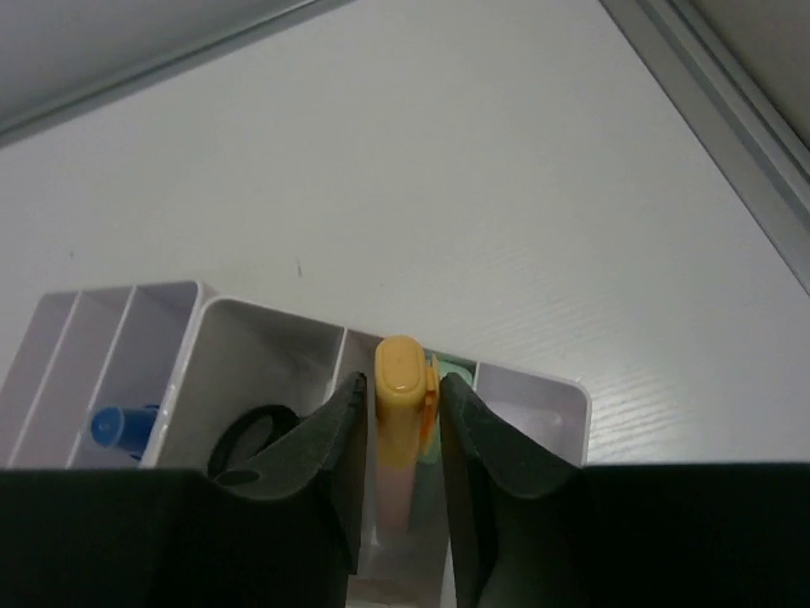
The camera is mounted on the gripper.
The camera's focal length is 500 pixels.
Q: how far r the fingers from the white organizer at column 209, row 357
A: About 8 cm from the white organizer at column 209, row 357.
